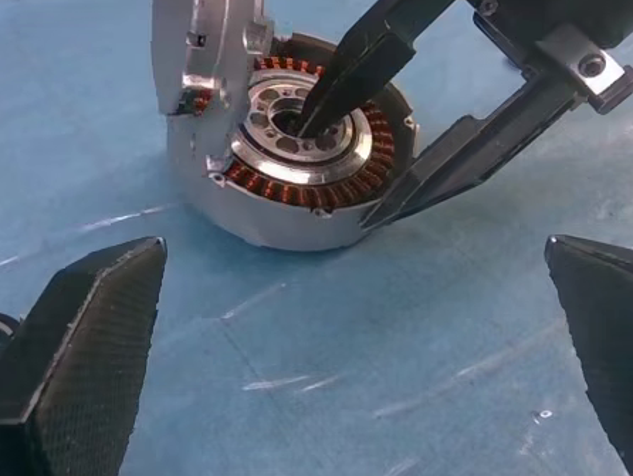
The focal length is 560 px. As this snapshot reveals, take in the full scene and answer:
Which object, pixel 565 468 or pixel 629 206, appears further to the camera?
pixel 629 206

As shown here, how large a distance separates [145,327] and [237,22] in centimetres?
8.4

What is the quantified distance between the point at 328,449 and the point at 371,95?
11.7cm

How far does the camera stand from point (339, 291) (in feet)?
0.61

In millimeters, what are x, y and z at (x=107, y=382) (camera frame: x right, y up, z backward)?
(-29, -20, -76)

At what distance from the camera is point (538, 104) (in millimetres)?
154

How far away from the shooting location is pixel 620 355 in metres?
0.08

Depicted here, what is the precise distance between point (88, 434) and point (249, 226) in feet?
0.39

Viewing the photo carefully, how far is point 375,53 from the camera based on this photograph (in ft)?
0.61

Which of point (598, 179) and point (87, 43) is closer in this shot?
point (598, 179)

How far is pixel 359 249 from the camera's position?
0.20 metres

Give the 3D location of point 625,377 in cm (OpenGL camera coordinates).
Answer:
(4.3, -2.0, -8.1)

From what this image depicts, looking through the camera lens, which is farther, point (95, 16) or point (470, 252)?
point (95, 16)

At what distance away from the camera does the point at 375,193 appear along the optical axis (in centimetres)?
19.4

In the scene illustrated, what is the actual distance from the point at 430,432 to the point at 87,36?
0.917 ft

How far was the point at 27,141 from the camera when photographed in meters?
0.24

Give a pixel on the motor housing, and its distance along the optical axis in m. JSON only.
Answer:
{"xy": [280, 195], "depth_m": 0.185}

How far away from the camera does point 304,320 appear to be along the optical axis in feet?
0.58
